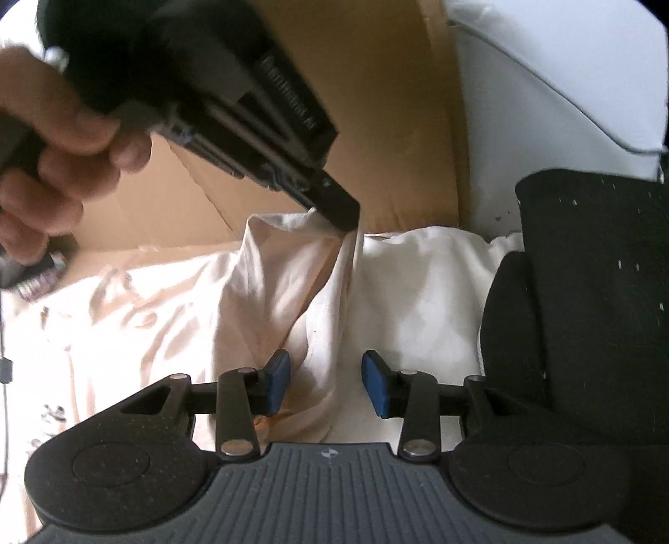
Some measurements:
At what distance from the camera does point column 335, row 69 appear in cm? Around 17.6 centimeters.
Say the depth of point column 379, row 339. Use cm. I'd say 16.6 centimeters.
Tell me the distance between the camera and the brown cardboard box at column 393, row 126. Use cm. 19.8 centimeters.
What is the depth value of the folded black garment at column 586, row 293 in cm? It's about 11.6 centimeters away.
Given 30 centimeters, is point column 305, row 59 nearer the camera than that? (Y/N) Y
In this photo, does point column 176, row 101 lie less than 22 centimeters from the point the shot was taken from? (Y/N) Y
